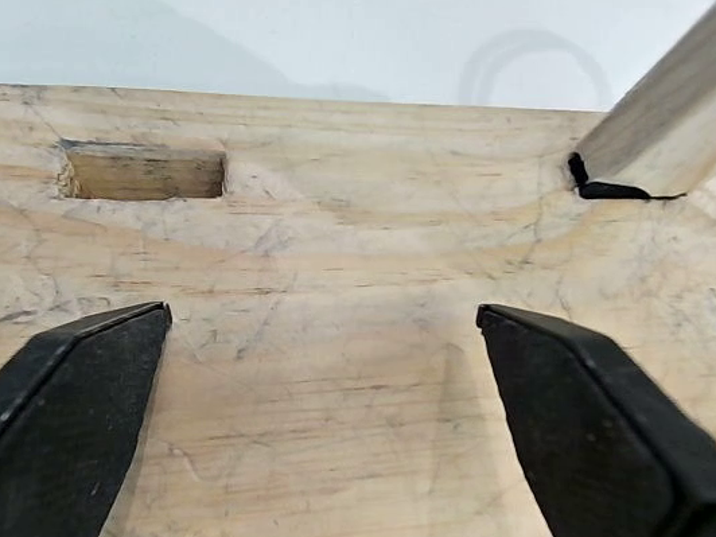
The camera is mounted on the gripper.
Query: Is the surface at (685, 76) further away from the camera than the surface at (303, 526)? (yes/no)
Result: yes
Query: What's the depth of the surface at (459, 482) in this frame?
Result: Maybe 9.8 cm.
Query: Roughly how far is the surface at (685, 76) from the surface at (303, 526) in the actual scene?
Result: 14.6 cm
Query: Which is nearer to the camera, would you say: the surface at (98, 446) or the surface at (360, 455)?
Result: Closer: the surface at (98, 446)
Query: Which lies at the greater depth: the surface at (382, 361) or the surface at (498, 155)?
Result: The surface at (498, 155) is the more distant one.
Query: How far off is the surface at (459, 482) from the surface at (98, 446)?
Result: approx 7.9 cm
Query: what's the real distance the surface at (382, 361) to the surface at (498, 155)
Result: 7.8 cm or so.
